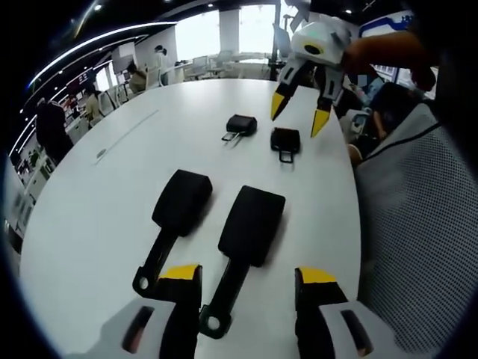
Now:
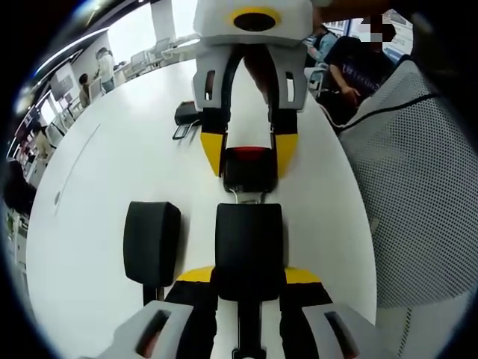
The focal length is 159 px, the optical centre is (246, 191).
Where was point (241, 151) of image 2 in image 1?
moved
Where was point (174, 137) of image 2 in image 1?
[223, 138]
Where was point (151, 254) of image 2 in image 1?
[181, 206]
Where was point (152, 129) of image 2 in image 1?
[205, 128]
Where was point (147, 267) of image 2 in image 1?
[174, 215]
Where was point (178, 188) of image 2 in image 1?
[215, 174]
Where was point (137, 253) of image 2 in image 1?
[170, 203]
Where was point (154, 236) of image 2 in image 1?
[189, 195]
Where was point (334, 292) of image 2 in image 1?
hidden
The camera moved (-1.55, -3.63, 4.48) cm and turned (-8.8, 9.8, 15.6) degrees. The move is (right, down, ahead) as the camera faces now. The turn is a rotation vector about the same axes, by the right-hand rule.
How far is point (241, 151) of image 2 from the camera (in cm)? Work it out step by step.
Same point in image 1: it moved, so can't triangulate
Depth ≈ 15.7 cm
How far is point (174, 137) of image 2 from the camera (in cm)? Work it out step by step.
Same point in image 1: (223, 138)
Lens distortion: too large to triangulate
Depth ≈ 19.7 cm
